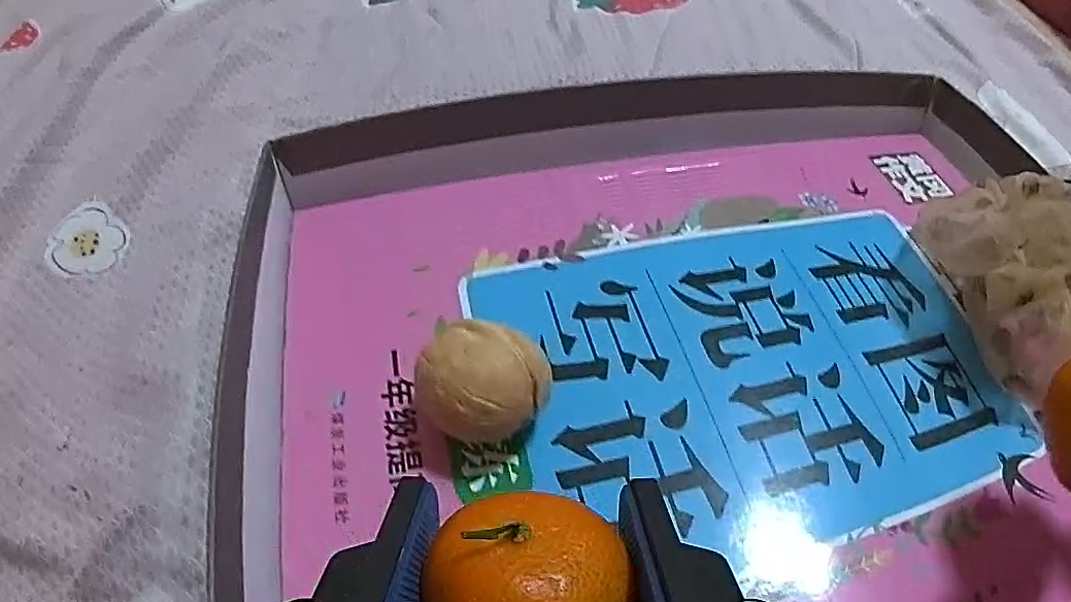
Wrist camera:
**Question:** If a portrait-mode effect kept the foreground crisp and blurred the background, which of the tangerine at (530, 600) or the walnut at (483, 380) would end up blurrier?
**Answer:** The walnut.

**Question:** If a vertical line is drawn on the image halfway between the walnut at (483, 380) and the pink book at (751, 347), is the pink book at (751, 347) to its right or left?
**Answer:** Right.

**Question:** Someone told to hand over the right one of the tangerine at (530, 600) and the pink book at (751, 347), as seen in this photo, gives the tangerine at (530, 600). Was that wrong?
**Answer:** Yes.

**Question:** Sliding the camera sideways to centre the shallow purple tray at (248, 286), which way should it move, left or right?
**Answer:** Left.

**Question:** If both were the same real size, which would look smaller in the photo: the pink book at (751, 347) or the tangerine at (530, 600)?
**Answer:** The pink book.

